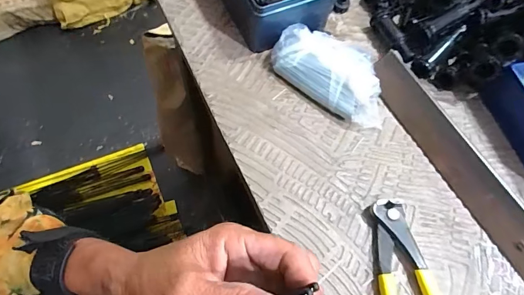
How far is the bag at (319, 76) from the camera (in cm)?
38.8
